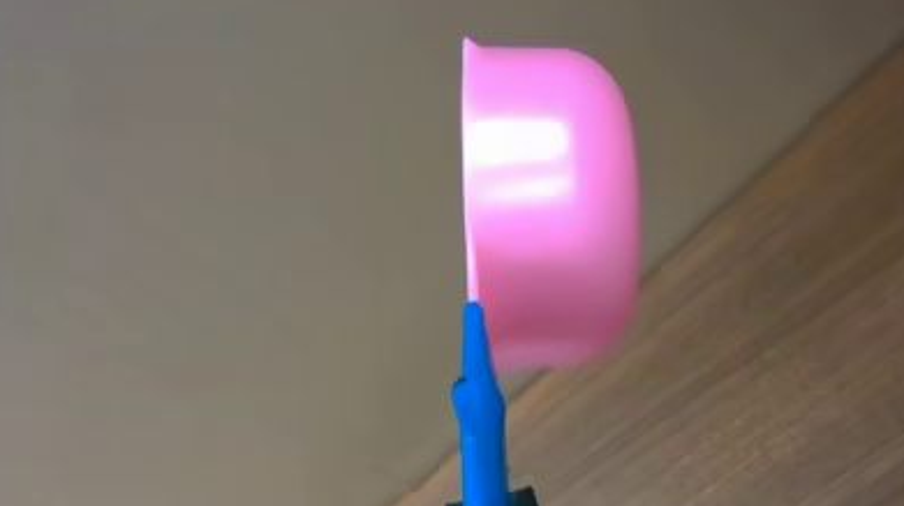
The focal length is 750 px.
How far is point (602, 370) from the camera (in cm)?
58.0
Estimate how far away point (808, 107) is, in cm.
54.5
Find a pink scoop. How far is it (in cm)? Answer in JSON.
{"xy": [551, 202], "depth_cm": 13.6}
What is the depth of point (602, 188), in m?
0.138
